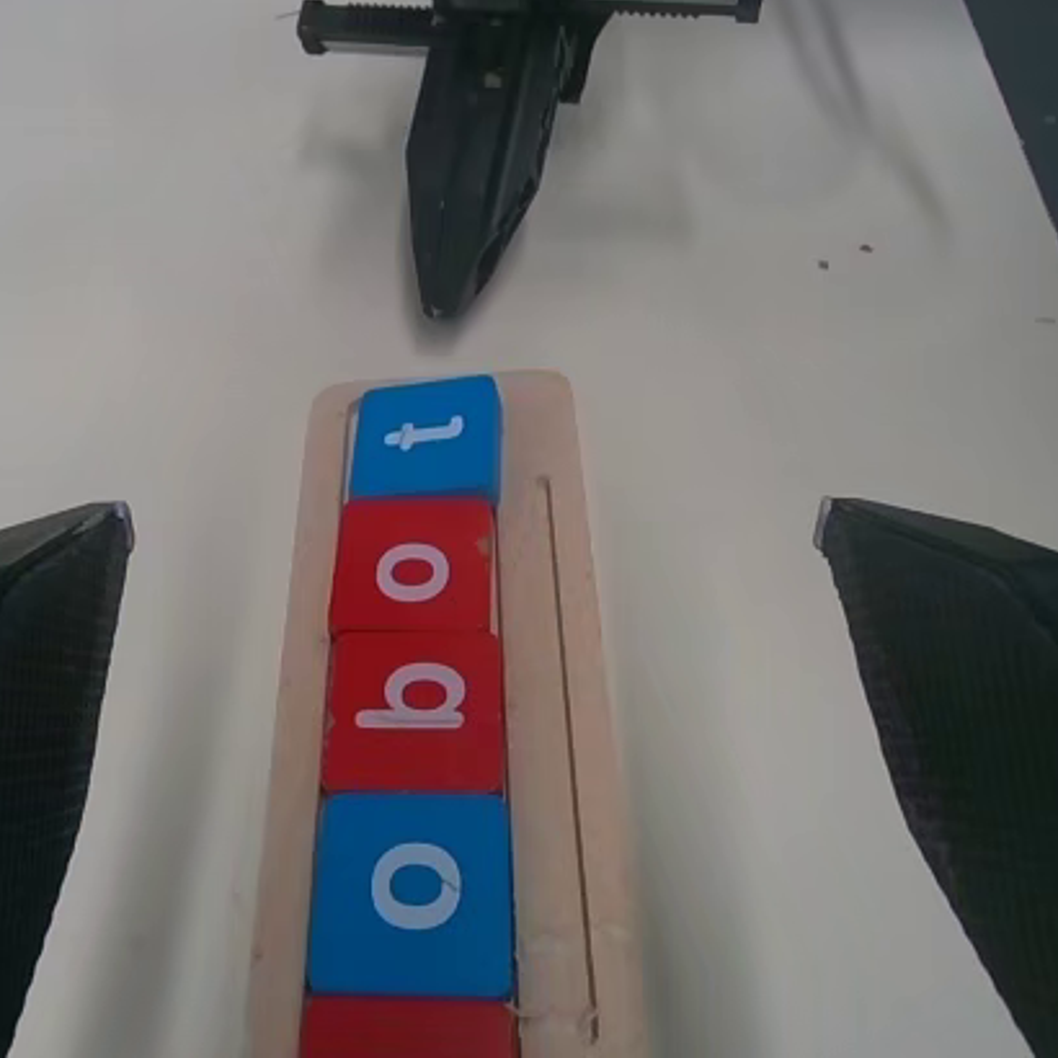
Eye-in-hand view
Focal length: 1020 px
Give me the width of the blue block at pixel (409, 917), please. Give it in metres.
0.025m
